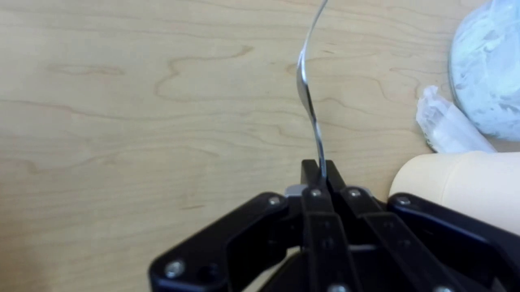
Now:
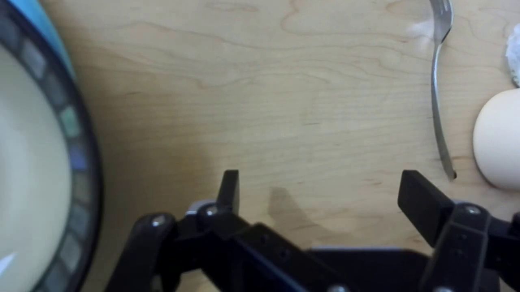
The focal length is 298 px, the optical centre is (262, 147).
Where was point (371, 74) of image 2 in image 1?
[271, 143]
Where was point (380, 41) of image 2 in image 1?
[281, 106]
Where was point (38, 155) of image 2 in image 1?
out of view
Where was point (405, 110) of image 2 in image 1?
hidden
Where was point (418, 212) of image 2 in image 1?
on the gripper
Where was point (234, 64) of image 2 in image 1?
[86, 140]
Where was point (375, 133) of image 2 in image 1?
hidden
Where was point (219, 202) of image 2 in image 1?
on the gripper
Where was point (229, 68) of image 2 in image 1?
[79, 145]
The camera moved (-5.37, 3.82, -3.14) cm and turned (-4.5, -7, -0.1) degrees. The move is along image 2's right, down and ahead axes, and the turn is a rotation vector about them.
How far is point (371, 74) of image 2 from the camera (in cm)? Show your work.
In image 1: (271, 143)
Lens distortion: small
Corrected for the turn = (271, 143) rotated by (4.5, 7, 0.1) degrees = (308, 119)
Disparity in x = 308 − 371 = -63 px
Pixels from centre = 308 − 262 = 46 px
Depth = (focal length × move right − pixels from centre × move ahead) ÷ disparity = (298 × (-5.37) − 46 × (-3.14)) ÷ (-63) = (-1600.26 − (-144.44)) ÷ (-63) = -1455.82 ÷ (-63) = 23.1 cm
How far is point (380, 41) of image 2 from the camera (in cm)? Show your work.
In image 1: (281, 106)
Lens distortion: small
Corrected for the turn = (281, 106) rotated by (4.5, 7, 0.1) degrees = (319, 81)
Disparity in x = 319 − 380 = -61 px
Pixels from centre = 319 − 262 = 57 px
Depth = (focal length × move right − pixels from centre × move ahead) ÷ disparity = (298 × (-5.37) − 57 × (-3.14)) ÷ (-61) = (-1600.26 − (-178.98)) ÷ (-61) = -1421.28 ÷ (-61) = 23.3 cm
